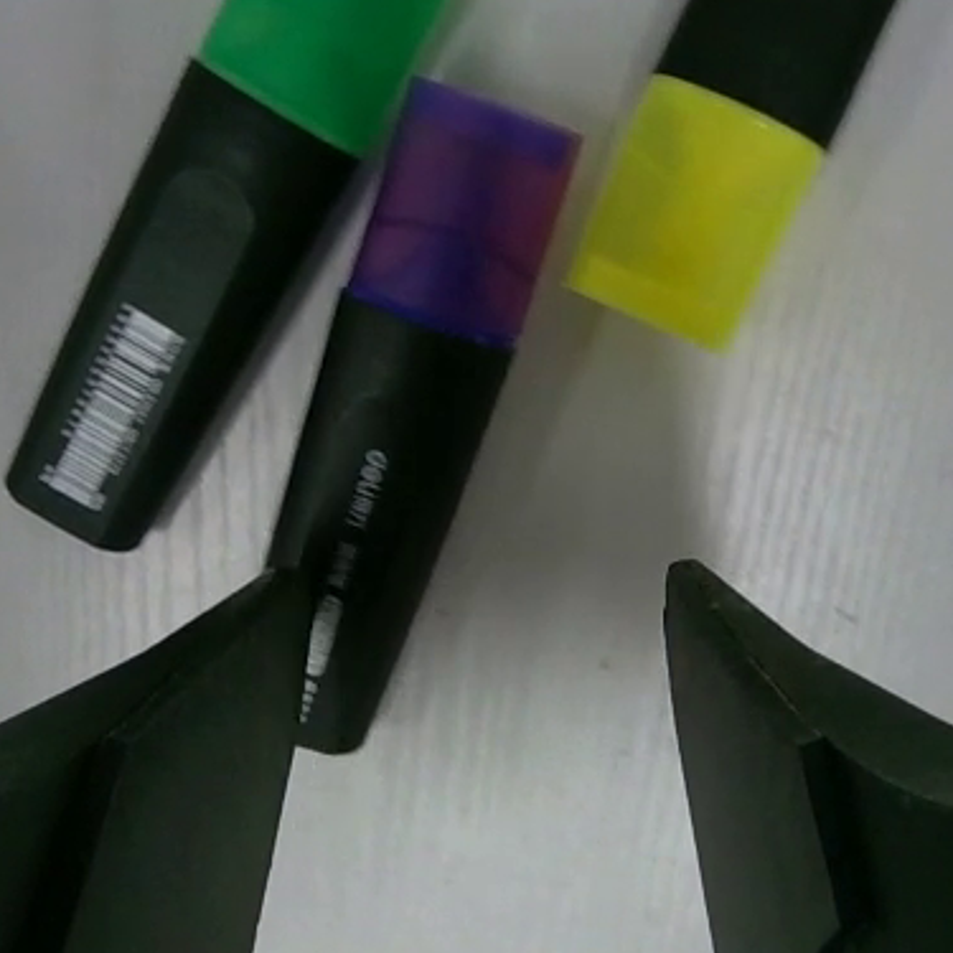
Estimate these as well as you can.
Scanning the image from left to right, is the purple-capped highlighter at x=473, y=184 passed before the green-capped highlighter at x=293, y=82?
No
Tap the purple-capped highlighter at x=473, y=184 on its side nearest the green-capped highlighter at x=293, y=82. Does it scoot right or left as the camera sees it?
Right
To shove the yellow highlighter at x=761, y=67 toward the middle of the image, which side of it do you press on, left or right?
Right
